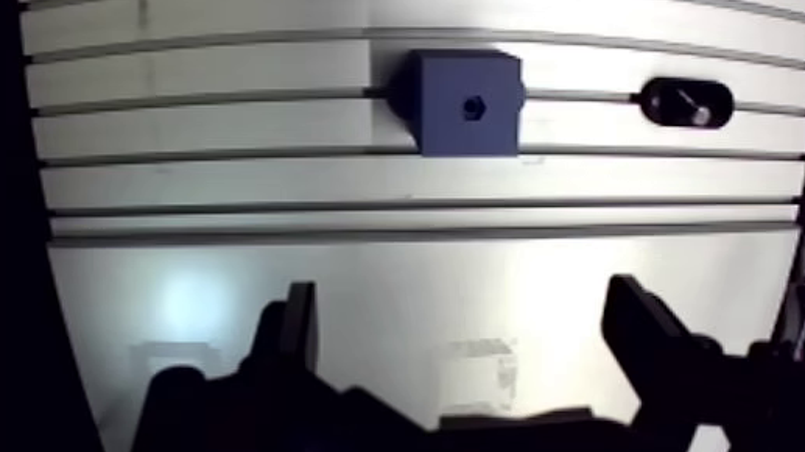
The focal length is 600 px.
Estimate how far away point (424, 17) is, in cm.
46.8
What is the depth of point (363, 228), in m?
0.54
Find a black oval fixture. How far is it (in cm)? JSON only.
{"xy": [682, 103], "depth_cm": 47.4}
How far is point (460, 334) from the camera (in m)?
0.57
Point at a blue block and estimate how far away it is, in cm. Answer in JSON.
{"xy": [453, 89], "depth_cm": 42.2}
